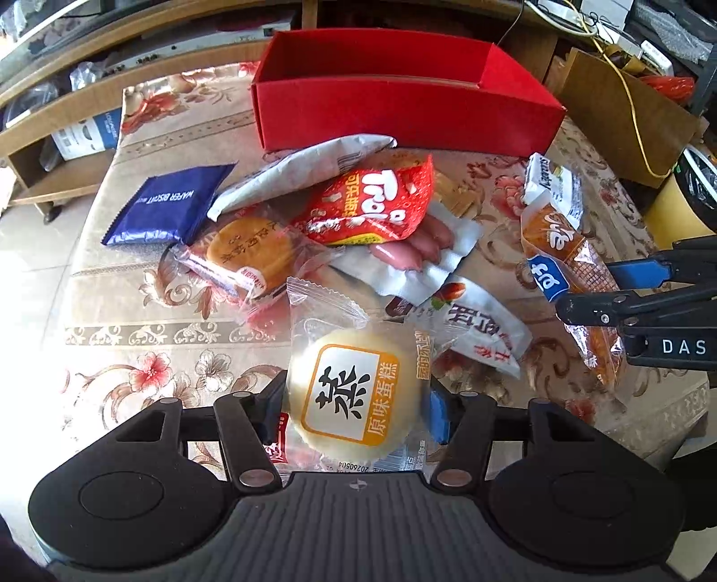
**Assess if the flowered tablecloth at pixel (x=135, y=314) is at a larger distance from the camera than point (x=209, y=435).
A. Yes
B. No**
A

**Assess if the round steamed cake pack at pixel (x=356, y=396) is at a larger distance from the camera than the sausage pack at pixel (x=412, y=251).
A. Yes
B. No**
B

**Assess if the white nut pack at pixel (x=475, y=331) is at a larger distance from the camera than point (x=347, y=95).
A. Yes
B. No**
B

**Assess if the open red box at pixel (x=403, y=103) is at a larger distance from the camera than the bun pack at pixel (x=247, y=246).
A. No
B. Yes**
B

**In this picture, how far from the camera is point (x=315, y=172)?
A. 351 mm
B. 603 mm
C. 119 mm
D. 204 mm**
D

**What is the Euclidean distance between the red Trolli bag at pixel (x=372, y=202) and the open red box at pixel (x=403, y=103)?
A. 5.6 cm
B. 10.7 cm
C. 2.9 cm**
B

